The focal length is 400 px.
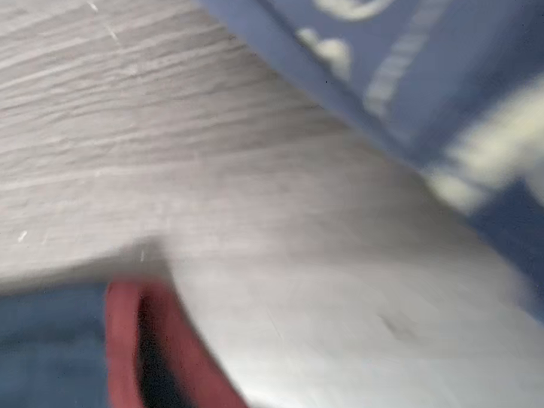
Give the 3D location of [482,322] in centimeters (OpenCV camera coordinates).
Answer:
(5.8, 3.3, 13.9)

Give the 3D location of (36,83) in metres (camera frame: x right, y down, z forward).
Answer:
(-0.090, -0.045, 0.140)

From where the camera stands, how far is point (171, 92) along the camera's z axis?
13.7 cm

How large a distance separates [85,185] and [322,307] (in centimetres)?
9.4

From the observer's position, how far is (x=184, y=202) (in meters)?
0.141

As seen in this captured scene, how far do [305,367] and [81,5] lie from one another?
5.67 inches

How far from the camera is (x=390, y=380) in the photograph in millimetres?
143

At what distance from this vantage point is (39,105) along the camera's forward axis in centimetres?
14.1

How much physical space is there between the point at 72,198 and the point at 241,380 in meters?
0.091

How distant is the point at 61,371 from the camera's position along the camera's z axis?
15.4 centimetres

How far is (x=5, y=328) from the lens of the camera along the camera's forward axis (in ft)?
0.505

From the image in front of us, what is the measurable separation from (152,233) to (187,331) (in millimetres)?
36

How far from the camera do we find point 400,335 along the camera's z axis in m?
0.141

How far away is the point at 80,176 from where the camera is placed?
0.143m

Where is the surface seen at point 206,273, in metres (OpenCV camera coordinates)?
(-0.024, 0.024, 0.144)

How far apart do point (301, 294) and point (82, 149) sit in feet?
0.306

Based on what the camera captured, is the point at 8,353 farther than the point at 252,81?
Yes

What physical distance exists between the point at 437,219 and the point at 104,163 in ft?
0.359

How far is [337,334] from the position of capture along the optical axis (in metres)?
0.143
